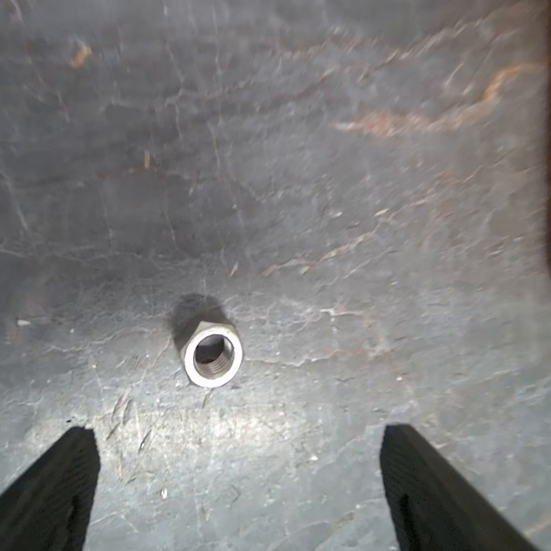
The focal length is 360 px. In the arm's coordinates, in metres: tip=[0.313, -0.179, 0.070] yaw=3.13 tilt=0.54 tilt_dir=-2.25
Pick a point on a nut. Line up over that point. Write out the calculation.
Nut: pixel (213, 352)
Spot straight below the gripper: (191, 382)
Error right in the image ≈ 0.011 m
Error up in the image ≈ 0.006 m
Image right, in the arm's axes = (cos(yaw), sin(yaw)) = (cos(3.13), sin(3.13)) = (-1.000, 0.012)
Image up, in the arm's axes = (-sin(yaw), cos(yaw)) = (-0.012, -1.000)
Move = error right * image right + error up * image up = 0.011 * (-1.000, 0.012) + 0.006 * (-0.012, -1.000) = (-0.011, -0.006) m
Target = tip + move = (0.313, -0.179) + (-0.011, -0.006) = (0.302, -0.185) m
Distance to move = sqrt((-0.011)^2 + (-0.006)^2) = 0.013 m
Lined up already (within 0.02 m)? 0.013 < 0.02, so yes
